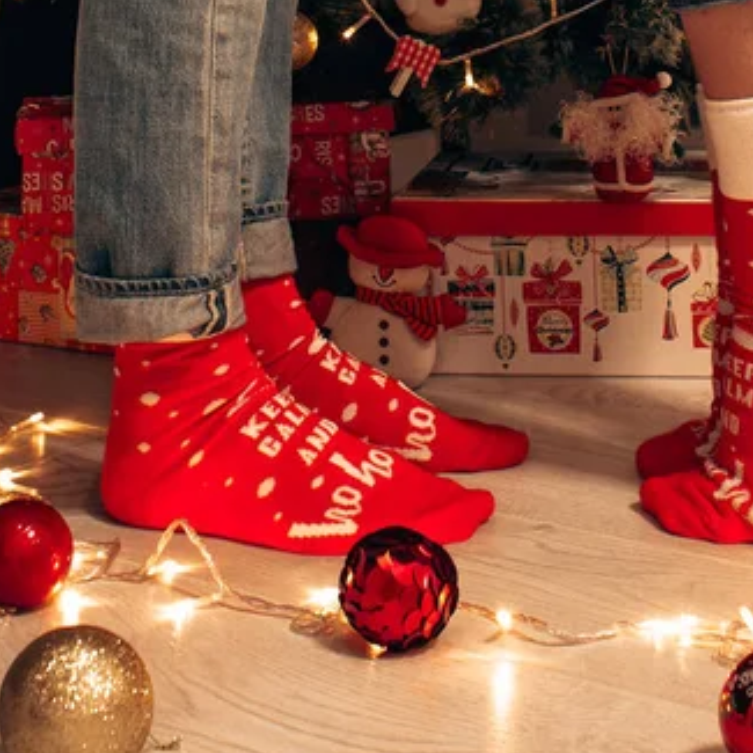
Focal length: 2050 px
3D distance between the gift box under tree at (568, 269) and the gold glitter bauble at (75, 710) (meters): 0.76
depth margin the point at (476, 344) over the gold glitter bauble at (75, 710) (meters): 0.68
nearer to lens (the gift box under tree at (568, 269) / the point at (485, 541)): point at (485, 541)
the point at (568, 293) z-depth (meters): 1.70
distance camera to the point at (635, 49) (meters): 1.93
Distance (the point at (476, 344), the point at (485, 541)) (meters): 0.42
